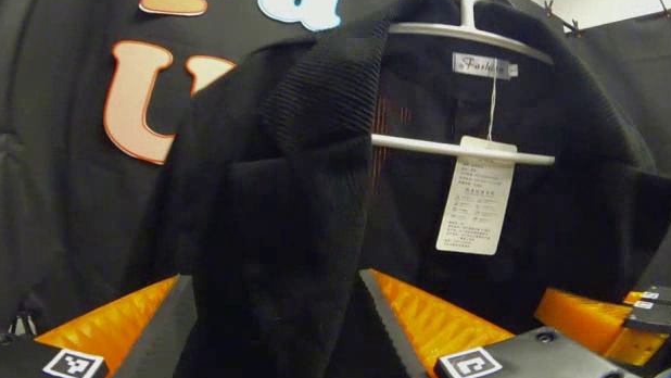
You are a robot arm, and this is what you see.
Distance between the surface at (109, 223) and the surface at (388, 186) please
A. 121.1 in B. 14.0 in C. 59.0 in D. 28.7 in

D

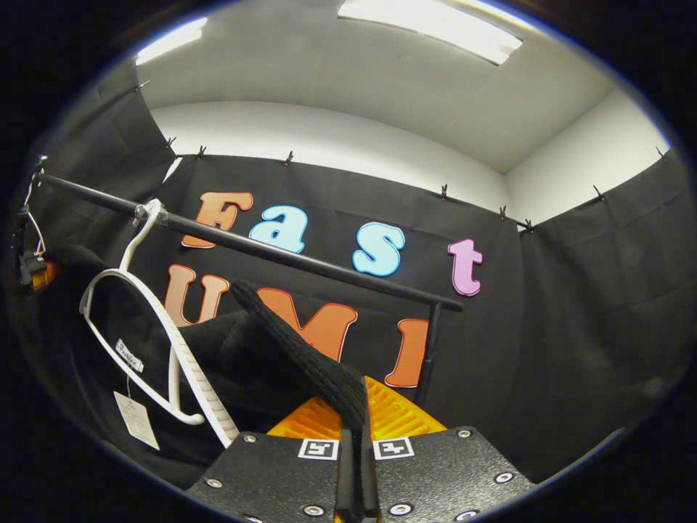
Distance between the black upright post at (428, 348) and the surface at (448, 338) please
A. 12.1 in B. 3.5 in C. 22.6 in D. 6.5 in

C

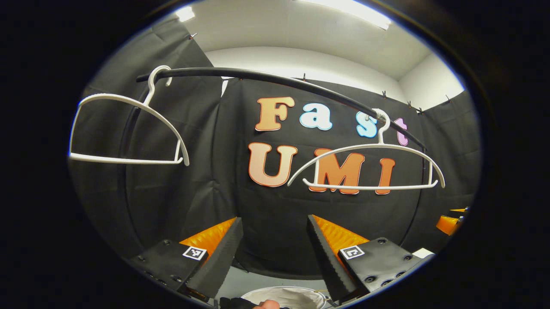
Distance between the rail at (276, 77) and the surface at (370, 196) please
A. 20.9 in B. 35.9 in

B

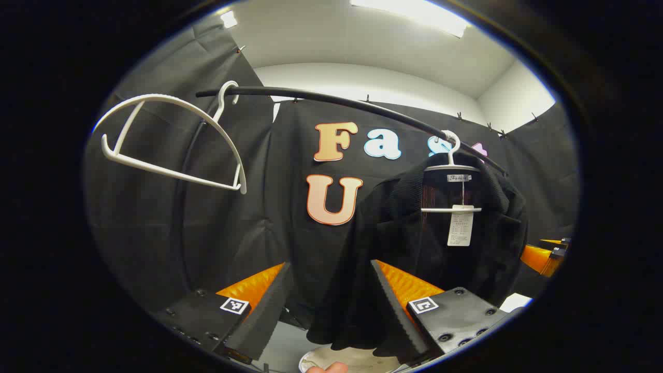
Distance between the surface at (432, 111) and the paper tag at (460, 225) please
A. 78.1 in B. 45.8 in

B

